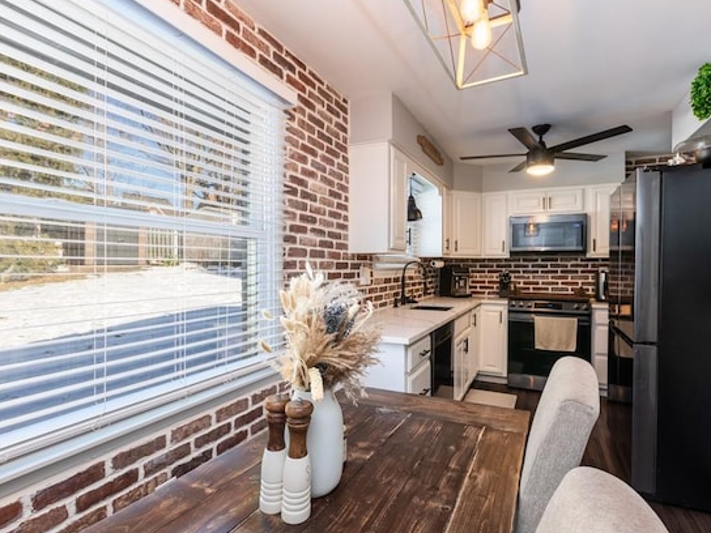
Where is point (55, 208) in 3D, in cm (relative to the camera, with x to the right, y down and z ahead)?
(-88, -17, 116)

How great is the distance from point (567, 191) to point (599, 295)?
115 cm

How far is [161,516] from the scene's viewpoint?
2.66ft

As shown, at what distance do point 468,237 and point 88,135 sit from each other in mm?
3809

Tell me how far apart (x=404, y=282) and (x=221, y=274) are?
7.30 feet

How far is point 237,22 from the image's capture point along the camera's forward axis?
5.79 feet

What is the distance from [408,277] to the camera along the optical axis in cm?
387

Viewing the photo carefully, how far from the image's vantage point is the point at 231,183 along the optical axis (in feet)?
5.86

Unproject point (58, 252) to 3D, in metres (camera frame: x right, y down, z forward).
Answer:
(-0.88, -0.04, 1.16)

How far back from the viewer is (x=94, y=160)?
4.11ft

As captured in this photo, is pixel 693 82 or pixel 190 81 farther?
pixel 693 82

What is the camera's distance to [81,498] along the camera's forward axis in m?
1.16

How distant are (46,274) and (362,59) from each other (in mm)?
1853

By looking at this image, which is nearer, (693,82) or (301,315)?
(301,315)

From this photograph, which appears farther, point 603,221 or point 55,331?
point 603,221

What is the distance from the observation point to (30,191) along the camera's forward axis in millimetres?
1114

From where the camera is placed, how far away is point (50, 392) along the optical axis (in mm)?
1140

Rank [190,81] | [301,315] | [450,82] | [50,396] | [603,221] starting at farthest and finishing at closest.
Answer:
[603,221], [450,82], [190,81], [50,396], [301,315]

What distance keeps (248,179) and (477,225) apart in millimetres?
3209

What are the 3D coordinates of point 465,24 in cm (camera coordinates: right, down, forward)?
(44, -96, 149)

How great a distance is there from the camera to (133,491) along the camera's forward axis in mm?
1306

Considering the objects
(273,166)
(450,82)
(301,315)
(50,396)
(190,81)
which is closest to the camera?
(301,315)

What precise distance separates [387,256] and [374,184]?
851 millimetres
